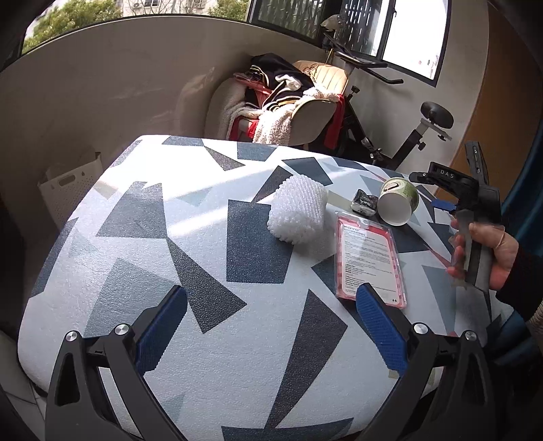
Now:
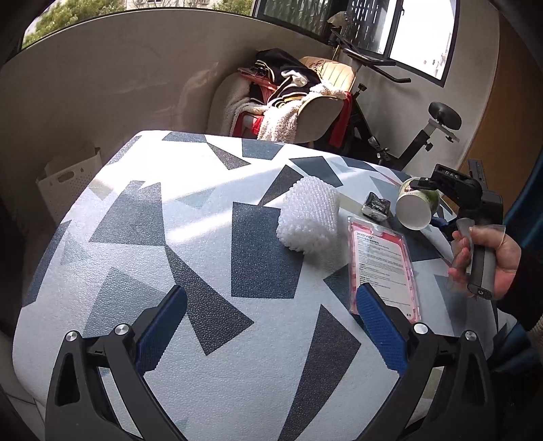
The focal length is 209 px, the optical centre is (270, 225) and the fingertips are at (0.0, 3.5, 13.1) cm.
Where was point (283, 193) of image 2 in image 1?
[274, 191]
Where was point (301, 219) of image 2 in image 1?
[288, 211]
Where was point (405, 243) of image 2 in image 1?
[391, 236]
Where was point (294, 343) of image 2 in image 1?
[283, 323]
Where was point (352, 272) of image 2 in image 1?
[338, 261]
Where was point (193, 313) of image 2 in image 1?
[192, 296]
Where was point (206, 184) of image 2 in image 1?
[203, 183]
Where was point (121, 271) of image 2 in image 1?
[127, 261]
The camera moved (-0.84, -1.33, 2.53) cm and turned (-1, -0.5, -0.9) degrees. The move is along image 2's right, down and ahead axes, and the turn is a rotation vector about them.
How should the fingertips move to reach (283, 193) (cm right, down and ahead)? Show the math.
Same point in image 1: (274, 191)
Lens distortion: small
Corrected for the turn = (274, 191) rotated by (1, 0.5, 0.9) degrees = (276, 187)
Disparity in x = 276 − 283 = -7 px, too small to triangulate
Estimated depth ≈ 33.6 cm
Right of the camera = (x − centre x) × depth / focal length = (283 − 270) × 33.6 / 209 = 2.1 cm
Down from the camera = (y − centre y) × depth / focal length = (193 − 225) × 33.6 / 209 = -5.1 cm
Offset = (right, down, depth) − fingertips = (2.1, -5.1, 33.6) − (0.0, 3.5, 13.1) = (2.1, -8.6, 20.5) cm
Is that point where the fingertips would close? no
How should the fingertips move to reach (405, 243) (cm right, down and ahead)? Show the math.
Same point in image 1: (391, 236)
Lens distortion: too large to triangulate
Estimated depth ≈ 28.2 cm
Right of the camera ≈ 21.4 cm
Down from the camera ≈ 2.9 cm
Offset = (right, down, depth) − fingertips = (21.4, 2.9, 28.2) − (0.0, 3.5, 13.1) = (21.4, -0.6, 15.1) cm
Is that point where the fingertips would close? no
